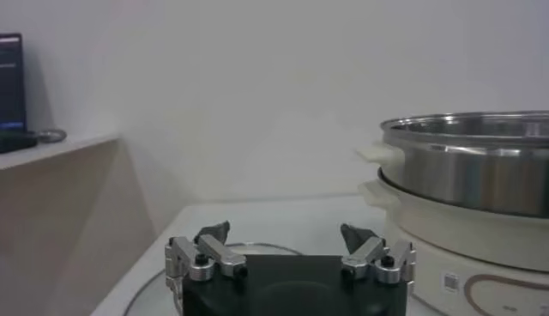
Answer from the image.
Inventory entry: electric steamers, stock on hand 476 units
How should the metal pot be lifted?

Level, by its side handles

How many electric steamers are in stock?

There are 476 electric steamers in stock.

Guess how far the small square code sticker @ [450, 281] is from the lens.

30.7 centimetres

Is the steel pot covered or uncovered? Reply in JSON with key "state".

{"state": "uncovered"}

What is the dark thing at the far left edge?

A screen

